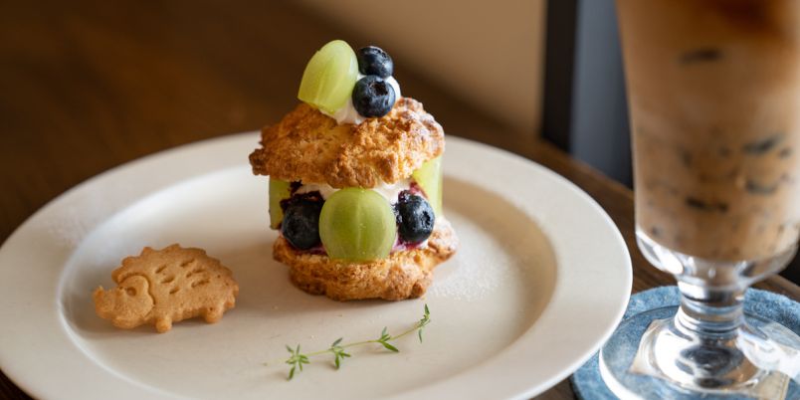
The length of the fruit shortcake dessert near (355, 181) is what?
a. 15.5cm
b. 25.9cm
c. 43.5cm
d. 9.2cm
Answer: d.
The length of the hedgehog-shaped cookie near (167, 289) is what?
a. 8.7cm
b. 1.7cm
c. 5.0cm
d. 2.9cm
Answer: c.
The length of the golden brown scone near (349, 147) is what?
a. 6.9cm
b. 3.9cm
Answer: a.
Am I right that the halved green grape near (357, 225) is wider than 1cm?
a. Yes
b. No
Answer: a.
Does the fruit shortcake dessert near (355, 181) stretch wider than 4.2cm?
a. Yes
b. No
Answer: a.
Please estimate how far the hedgehog-shaped cookie near (167, 289) lies from the bottom scone half near (370, 274).
a. 21.6cm
b. 12.5cm
c. 7.2cm
Answer: c.
Taking depth into account, what's the distance between the fruit shortcake dessert near (355, 181) and the fresh thyme sprig near (340, 347)?
a. 5.8cm
b. 21.6cm
c. 11.2cm
Answer: a.
